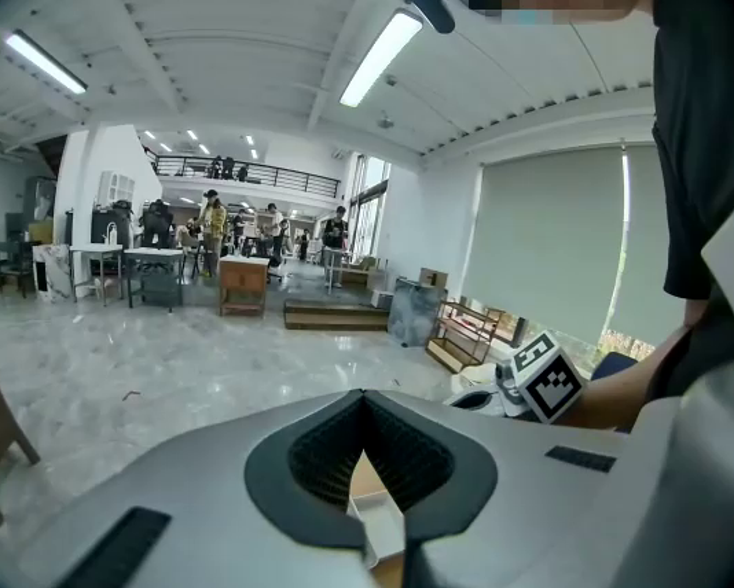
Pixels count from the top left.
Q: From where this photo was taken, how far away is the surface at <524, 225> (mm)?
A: 1999mm
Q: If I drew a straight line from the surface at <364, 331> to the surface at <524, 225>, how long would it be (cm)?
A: 243cm
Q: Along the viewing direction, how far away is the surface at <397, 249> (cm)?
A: 395cm
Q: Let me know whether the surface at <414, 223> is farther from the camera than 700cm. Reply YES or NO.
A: NO
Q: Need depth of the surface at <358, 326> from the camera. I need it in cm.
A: 287cm
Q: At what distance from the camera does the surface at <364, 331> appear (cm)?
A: 292cm
